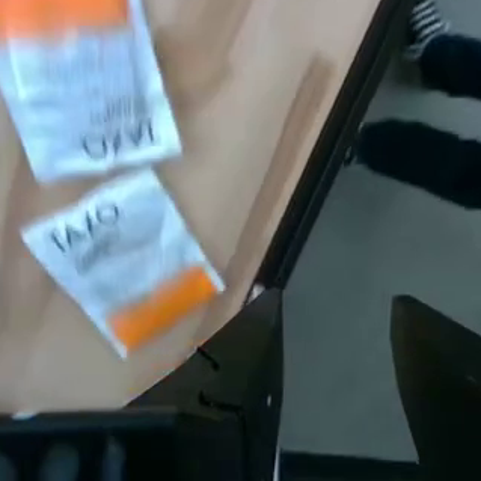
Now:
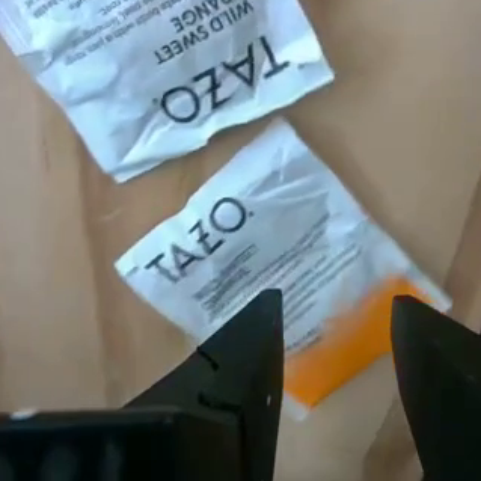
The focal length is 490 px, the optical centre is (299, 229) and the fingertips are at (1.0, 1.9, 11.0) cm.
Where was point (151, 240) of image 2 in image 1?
[52, 221]
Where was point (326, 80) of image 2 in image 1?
[177, 153]
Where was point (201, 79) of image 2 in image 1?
[111, 137]
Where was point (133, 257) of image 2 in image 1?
[36, 229]
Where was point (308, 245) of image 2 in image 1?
[149, 239]
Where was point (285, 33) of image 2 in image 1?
[161, 124]
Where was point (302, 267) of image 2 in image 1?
[142, 252]
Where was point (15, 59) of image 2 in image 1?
[3, 102]
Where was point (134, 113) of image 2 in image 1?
[66, 147]
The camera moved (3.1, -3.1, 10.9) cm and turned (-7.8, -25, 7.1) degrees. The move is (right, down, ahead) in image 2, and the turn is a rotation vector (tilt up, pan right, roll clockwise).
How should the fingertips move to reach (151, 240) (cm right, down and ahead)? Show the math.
In image 1: (52, 221)
Lens distortion: small
With the camera's turn undone = (52, 221) rotated by (7.8, 25, -7.1) degrees = (280, 172)
Disparity in x = 280 - 151 = 129 px
Pixels from centre = 280 - 299 = -19 px
Depth = (focal length × move right - pixels from centre × move ahead) / disparity = (490 × 3.1 - (-19) × 10.9) / 129 = (1519 - (-207.1)) / 129 = 1726.1 / 129 = 13.4 cm
Right of the camera = (x - centre x) × depth / focal length = (151 - 299) × 13.4 / 490 = -4.0 cm
Down from the camera = (y - centre y) × depth / focal length = (240 - 229) × 13.4 / 490 = 0.3 cm
From the fingertips = (right, down, depth) - fingertips = (-4.0, 0.3, 13.4) - (1.0, 1.9, 11.0) = (-5.0, -1.6, 2.4) cm
Would the fingertips close on that exact spot? no
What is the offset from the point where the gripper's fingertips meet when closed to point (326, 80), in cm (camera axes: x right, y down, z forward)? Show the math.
In image 1: (177, 153)
Lens distortion: small
With the camera's turn undone = (177, 153) rotated by (7.8, 25, -7.1) degrees = (381, 86)
Disparity in x = 381 - 326 = 55 px
Pixels from centre = 381 - 299 = 82 px
Depth = (focal length × move right - pixels from centre × move ahead) / disparity = (490 × 3.1 - 82 × 10.9) / 55 = (1519 - 893.8) / 55 = 625.2 / 55 = 11.4 cm
Right of the camera = (x - centre x) × depth / focal length = (326 - 299) × 11.4 / 490 = 0.6 cm
Down from the camera = (y - centre y) × depth / focal length = (80 - 229) × 11.4 / 490 = -3.5 cm
From the fingertips = (right, down, depth) - fingertips = (0.6, -3.5, 11.4) - (1.0, 1.9, 11.0) = (-0.4, -5.4, 0.4) cm
Would the fingertips close on that exact spot? no
